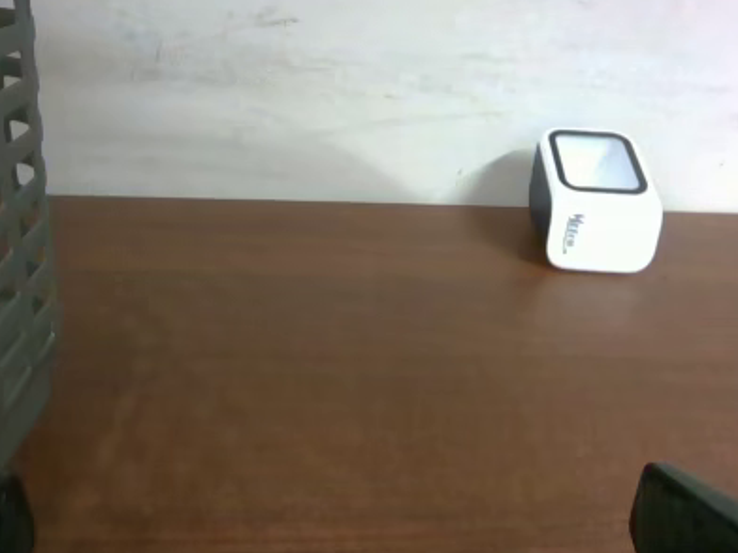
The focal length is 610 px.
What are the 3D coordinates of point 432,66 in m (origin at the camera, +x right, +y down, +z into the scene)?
(0.058, -0.195, 0.573)

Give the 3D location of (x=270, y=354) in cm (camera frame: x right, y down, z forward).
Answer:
(-6.5, 5.1, 40.0)

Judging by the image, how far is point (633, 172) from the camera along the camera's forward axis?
0.535m

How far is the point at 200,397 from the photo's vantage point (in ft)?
1.173

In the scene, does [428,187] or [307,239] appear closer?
[307,239]

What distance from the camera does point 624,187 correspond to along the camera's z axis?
52.1cm

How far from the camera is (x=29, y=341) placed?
293 millimetres

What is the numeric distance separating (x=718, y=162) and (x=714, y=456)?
39.9 cm

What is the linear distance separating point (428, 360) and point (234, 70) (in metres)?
0.335

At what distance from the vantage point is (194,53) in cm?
55.3

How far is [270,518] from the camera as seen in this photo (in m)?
0.289

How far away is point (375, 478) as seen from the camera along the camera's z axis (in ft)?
1.035

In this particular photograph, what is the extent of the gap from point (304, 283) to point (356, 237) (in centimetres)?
9.3

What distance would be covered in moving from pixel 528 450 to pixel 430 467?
5.8 centimetres

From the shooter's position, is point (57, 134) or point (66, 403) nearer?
point (66, 403)

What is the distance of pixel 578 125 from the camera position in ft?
2.006

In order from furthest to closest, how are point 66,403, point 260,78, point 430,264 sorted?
point 260,78
point 430,264
point 66,403

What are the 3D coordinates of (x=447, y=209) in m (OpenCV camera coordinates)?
(0.078, -0.068, 0.627)

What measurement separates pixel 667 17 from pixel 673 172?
0.509 ft

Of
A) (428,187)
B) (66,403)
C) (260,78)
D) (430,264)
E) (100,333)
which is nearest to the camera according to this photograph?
(66,403)

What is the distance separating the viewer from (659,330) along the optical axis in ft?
1.507

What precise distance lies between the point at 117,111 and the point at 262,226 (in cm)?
18.1
